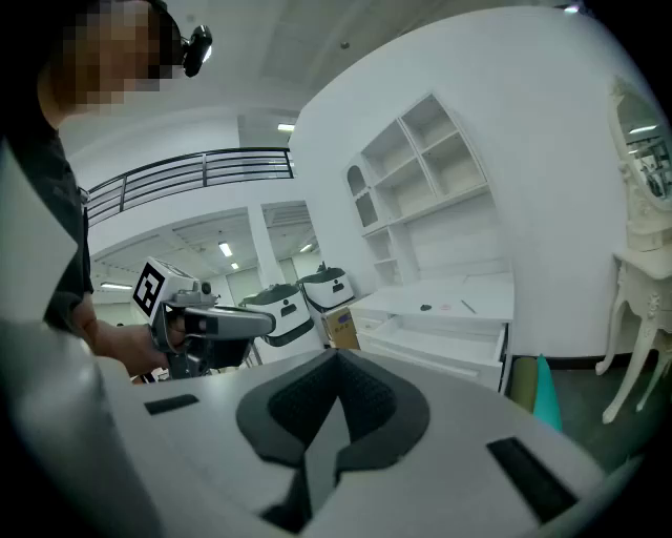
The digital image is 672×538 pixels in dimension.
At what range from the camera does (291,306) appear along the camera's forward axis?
1.410 metres

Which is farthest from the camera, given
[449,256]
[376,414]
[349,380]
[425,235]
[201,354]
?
[425,235]

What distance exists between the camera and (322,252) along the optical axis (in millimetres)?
2610

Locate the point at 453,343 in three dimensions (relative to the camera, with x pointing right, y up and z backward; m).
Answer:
(0.503, -0.318, -0.564)

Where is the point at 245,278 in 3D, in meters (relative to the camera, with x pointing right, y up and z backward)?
(-3.262, -0.313, -5.113)

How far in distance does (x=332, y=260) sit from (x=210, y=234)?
2.746m

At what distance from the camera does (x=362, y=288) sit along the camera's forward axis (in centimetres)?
197.4

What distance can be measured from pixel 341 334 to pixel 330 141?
88.58 inches

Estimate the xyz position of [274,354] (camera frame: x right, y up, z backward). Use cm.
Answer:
(-55.1, -74.0, -123.4)

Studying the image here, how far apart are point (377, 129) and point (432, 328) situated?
161.9cm

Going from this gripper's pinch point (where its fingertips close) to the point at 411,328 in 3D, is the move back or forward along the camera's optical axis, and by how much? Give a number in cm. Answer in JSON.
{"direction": "forward", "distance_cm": 71.4}

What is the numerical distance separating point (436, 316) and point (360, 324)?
1.989ft

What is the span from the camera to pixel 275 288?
1.380 m

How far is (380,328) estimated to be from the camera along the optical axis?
79.6cm

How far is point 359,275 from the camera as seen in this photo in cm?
196.4

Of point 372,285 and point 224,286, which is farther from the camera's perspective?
point 224,286

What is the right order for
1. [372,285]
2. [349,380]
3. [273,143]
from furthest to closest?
[273,143] > [372,285] > [349,380]

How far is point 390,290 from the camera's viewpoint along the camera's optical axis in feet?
4.091

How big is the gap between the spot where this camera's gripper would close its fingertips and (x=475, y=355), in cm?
67.8

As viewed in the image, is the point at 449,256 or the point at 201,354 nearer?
the point at 201,354

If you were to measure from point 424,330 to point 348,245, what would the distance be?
143.4 centimetres

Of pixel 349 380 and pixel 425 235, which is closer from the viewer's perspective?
pixel 349 380

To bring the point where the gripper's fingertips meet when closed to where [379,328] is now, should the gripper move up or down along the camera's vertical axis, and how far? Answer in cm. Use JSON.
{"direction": "down", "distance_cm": 25.5}

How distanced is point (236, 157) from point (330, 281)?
9.471 feet

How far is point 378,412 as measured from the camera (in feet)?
0.203

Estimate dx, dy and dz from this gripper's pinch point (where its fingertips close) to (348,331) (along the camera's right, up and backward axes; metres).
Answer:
(0.107, -0.539, -1.357)

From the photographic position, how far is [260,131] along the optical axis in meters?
2.676
